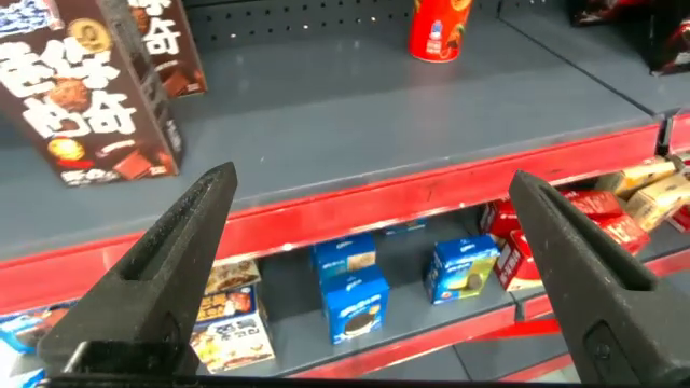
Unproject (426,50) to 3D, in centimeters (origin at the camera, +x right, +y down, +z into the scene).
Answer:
(10.0, -17.7, 42.5)

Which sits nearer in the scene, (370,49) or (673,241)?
(370,49)

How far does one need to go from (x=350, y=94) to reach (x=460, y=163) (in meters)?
0.144

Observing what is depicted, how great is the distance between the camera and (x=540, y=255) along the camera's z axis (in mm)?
106

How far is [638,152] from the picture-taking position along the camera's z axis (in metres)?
0.358

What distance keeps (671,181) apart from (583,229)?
2.649ft

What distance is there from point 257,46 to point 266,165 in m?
0.238

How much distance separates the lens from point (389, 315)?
2.087 feet

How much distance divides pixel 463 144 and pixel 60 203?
331 mm

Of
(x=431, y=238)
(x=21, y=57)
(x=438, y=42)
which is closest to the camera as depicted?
(x=21, y=57)

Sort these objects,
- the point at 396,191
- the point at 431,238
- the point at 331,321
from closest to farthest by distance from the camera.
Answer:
the point at 396,191 < the point at 331,321 < the point at 431,238

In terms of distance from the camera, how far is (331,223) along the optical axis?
28.6 centimetres

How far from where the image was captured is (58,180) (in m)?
0.286

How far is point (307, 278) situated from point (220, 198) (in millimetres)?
581

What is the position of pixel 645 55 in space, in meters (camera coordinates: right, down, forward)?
(0.386, -0.181, 0.450)

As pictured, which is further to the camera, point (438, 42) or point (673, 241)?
point (673, 241)

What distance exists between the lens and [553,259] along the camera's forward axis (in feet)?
0.323

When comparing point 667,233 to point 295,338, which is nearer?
point 295,338

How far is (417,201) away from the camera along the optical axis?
302mm

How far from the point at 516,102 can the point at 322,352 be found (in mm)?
468

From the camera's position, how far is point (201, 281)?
98 mm

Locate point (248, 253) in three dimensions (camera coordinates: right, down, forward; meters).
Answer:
(-0.072, 0.043, 0.274)

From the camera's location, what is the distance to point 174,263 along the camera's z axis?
0.084 meters
